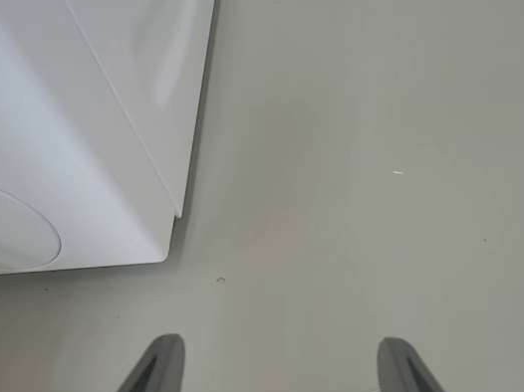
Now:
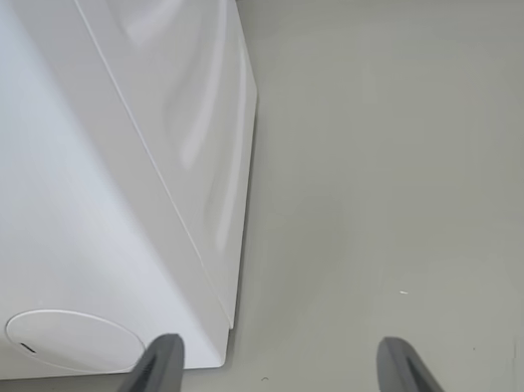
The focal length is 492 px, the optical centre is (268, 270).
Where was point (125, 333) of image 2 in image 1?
[25, 210]
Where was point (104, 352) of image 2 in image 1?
[10, 241]
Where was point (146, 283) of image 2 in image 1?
[33, 120]
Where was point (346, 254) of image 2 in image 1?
[318, 133]
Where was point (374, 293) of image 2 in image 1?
[351, 174]
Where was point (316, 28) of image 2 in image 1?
out of view
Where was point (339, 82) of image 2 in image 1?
out of view
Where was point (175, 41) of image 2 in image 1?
out of view
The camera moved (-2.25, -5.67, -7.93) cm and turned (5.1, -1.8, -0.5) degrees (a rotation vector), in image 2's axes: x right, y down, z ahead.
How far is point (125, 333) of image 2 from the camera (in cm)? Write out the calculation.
Match in image 1: (25, 210)
Lens distortion: small
Corrected for the turn = (25, 210) rotated by (-5.1, 1.8, 0.5) degrees = (46, 253)
Parallax in y = 253 - 333 = -80 px
Pixels from centre = 253 - 270 = -17 px
Depth = (focal length * move down - pixels from centre * move ahead) / parallax = (492 * (-5.67) - (-17) * (-7.93)) / (-80) = (-2789.64 - 134.81) / (-80) = -2924.45 / (-80) = 36.6 cm
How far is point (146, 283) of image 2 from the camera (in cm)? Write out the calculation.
Match in image 1: (33, 120)
Lens distortion: small
Corrected for the turn = (33, 120) rotated by (-5.1, 1.8, 0.5) degrees = (58, 167)
Parallax in y = 167 - 283 = -116 px
Pixels from centre = 167 - 270 = -103 px
Depth = (focal length * move down - pixels from centre * move ahead) / parallax = (492 * (-5.67) - (-103) * (-7.93)) / (-116) = (-2789.64 - 816.79) / (-116) = -3606.43 / (-116) = 31.1 cm
